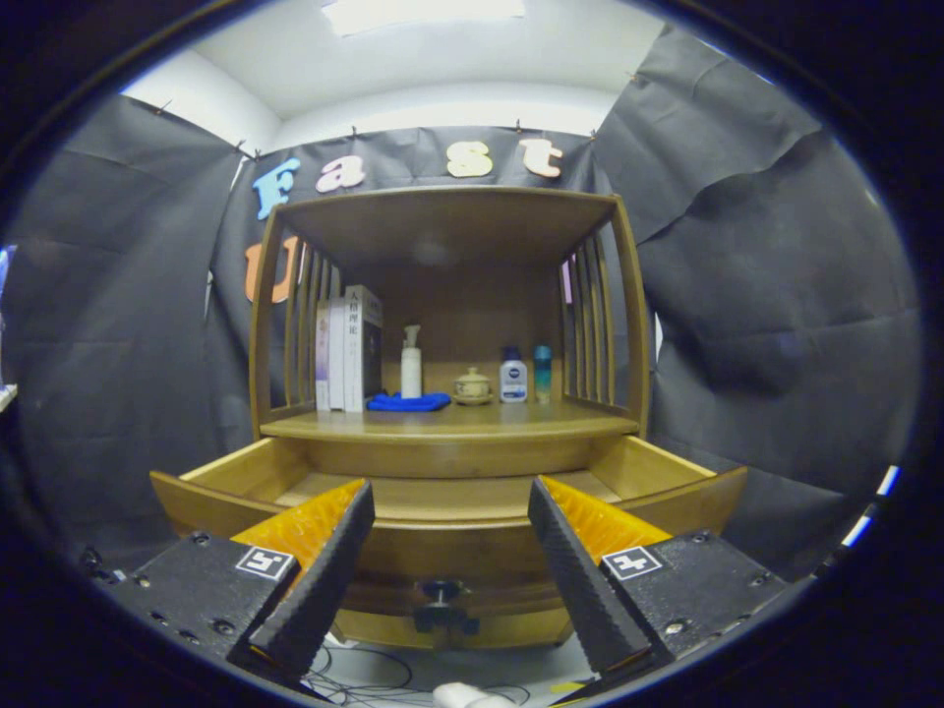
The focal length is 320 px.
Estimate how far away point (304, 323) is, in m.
0.556
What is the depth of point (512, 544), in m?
0.186
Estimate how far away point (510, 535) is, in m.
0.185
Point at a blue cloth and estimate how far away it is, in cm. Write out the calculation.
Pixel: (433, 401)
Endpoints: (370, 402), (449, 402)
Apparent size = 449 - 370 = 79 px
Actual size ≈ 16.0 cm
Depth = focal length × actual size / apparent size = 320 × 16.0 / 79 = 64.8 cm
